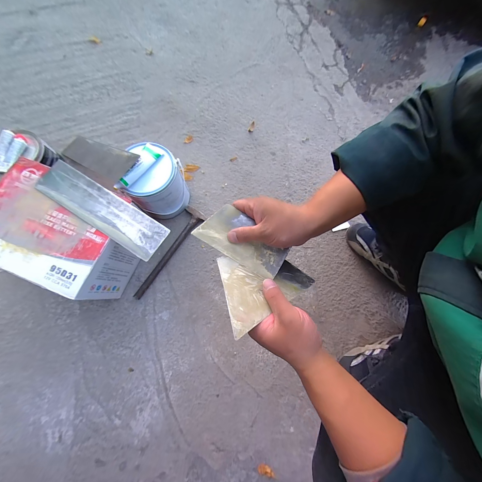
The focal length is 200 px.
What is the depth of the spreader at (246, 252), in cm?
32.2
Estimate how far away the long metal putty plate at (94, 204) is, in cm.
48.0
